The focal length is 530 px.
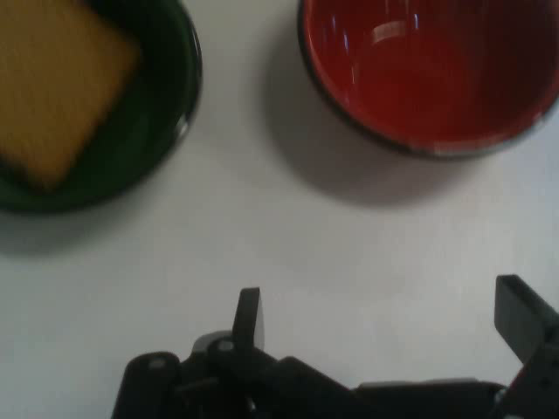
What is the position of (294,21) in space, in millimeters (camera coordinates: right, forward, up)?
(10, 363, 128)

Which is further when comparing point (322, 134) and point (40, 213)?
point (322, 134)

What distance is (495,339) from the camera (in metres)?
0.31

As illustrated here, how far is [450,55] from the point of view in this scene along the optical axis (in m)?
0.35

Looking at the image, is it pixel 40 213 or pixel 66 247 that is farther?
pixel 66 247

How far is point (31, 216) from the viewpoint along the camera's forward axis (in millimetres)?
318

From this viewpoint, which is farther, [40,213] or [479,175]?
[479,175]

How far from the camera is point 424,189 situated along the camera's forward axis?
33.3 centimetres

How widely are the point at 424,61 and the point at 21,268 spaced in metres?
0.28

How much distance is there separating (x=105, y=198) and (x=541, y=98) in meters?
0.24

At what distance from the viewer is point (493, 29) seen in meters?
0.34

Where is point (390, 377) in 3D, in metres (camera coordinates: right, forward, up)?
(0.063, 0.302, -0.096)

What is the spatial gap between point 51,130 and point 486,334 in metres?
0.27

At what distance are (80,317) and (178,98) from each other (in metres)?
0.14

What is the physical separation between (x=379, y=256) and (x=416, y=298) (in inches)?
1.28

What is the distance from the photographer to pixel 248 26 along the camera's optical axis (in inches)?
14.19

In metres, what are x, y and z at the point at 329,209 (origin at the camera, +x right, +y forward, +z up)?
(0.031, 0.327, -0.001)

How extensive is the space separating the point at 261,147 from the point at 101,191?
10.8cm

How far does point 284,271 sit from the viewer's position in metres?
0.32

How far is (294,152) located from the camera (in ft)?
1.11

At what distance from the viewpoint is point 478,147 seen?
27.5 centimetres
